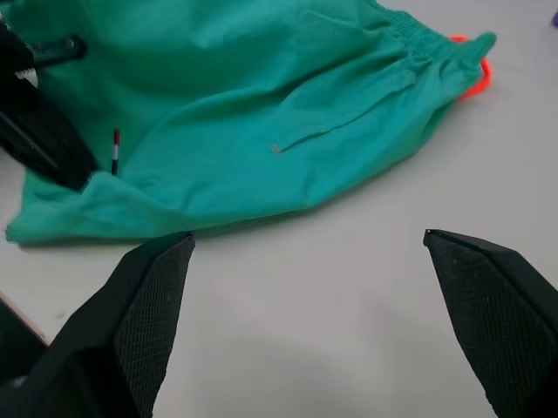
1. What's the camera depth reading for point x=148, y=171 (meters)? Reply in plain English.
That's 0.214 m.
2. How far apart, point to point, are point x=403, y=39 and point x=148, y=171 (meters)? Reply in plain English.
It's about 0.221 m.
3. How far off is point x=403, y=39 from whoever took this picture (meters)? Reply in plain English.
I'd say 0.272 m.
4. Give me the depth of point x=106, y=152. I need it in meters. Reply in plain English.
Point x=106, y=152 sits about 0.226 m away.
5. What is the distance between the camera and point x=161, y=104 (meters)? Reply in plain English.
Estimated at 0.241 m.
